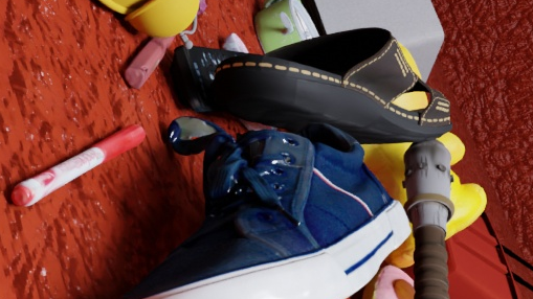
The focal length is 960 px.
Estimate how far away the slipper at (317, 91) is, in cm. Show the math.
Opposite edges: (212, 97), (447, 98)
True span parallel to the image plane ≈ 17.4 cm
Span in pixels = √((447 − 212)² + (98 − 97)²) = 235 px
Depth = focal length × true span ÷ span in pixels = 960 × 17.4 ÷ 235 = 71.1 cm
